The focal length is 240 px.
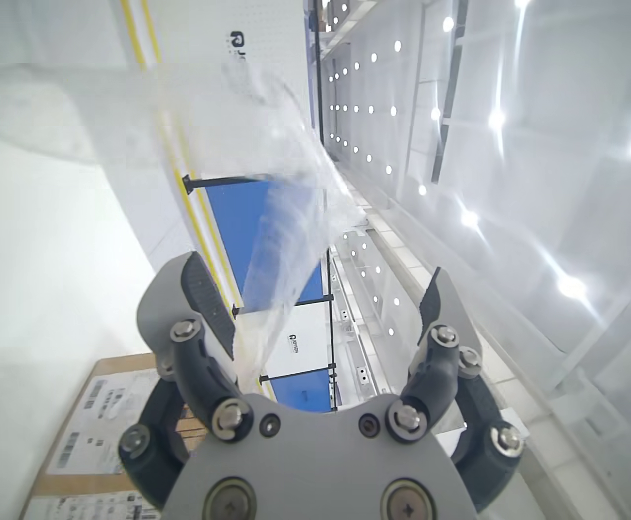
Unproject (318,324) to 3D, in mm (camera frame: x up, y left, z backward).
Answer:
(-834, 34, -3017)

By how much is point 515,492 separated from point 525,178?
8.046 meters

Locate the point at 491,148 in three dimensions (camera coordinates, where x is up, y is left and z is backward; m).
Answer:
(3.173, -4.811, -6.462)

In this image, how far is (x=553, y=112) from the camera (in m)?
4.703

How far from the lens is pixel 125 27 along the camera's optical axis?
118.9 cm

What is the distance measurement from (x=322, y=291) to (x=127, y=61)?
2.403 metres

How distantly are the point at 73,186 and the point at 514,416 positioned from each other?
8337 mm

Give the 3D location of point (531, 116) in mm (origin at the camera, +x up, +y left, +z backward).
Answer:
(3407, -4987, -5178)

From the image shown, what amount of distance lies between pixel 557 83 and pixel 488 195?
3125mm

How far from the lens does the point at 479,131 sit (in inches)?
261.71

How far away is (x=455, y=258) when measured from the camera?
8516mm

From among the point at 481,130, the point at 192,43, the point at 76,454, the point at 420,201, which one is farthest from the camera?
the point at 420,201

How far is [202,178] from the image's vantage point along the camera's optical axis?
1.917 metres

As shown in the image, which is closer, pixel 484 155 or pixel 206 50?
pixel 206 50

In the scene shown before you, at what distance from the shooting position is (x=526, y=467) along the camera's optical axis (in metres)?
5.345

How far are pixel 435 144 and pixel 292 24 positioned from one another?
27.892ft

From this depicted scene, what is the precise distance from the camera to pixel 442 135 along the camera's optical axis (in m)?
7.927

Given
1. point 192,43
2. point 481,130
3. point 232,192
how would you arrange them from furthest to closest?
point 481,130
point 232,192
point 192,43

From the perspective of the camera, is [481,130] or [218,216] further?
[481,130]

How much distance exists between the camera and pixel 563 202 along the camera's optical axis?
5052 millimetres

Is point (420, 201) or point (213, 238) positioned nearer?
point (213, 238)

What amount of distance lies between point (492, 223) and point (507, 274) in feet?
5.291

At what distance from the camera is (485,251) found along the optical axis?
24.649ft
